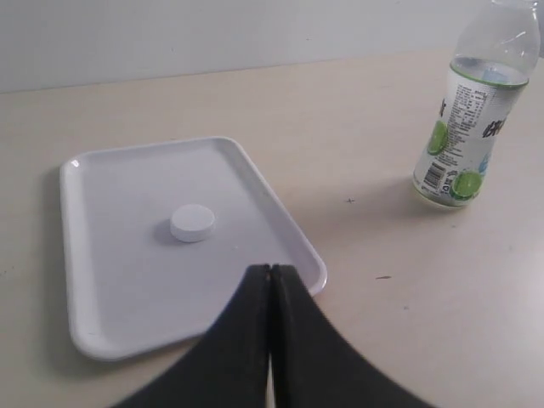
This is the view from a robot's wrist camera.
(1) is the cap thinner than 2.7 cm across
Yes or no?
Solution: no
(2) Distance of the tray at (103, 340) relative to the cap at (192, 222)?
Solution: 12.3 cm
(3) Which lies at the greater depth: the tray or the bottle?
Solution: the bottle
